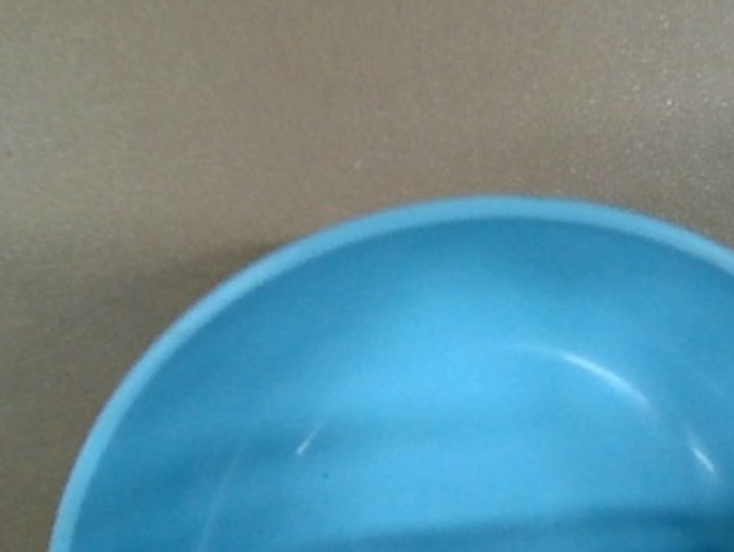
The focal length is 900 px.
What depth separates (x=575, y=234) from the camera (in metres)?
0.141

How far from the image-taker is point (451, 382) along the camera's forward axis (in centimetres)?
16.1

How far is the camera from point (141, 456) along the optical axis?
5.49 inches

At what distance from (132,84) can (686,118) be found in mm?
107

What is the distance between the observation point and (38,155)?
6.97 inches

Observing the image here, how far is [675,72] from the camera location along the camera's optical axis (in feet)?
0.567

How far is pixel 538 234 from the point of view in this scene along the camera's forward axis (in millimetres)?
142

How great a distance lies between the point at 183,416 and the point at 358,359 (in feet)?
0.103

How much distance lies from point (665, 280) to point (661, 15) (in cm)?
6.0

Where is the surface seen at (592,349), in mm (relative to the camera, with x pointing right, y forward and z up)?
(41, 158, -13)

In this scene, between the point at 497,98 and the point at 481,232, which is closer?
the point at 481,232

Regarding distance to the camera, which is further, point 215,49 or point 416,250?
point 215,49

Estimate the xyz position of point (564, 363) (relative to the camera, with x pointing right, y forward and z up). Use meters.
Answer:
(0.036, 0.160, -0.016)

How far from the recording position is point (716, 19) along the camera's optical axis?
0.172m

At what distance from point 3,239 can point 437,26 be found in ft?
0.302

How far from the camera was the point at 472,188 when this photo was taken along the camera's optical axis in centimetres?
17.6

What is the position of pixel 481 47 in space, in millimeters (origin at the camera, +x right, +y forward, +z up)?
(22, 173, 44)

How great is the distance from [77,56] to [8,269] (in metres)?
0.042

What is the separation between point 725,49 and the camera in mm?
172

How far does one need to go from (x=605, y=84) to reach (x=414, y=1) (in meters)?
0.040

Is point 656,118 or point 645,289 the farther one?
point 656,118
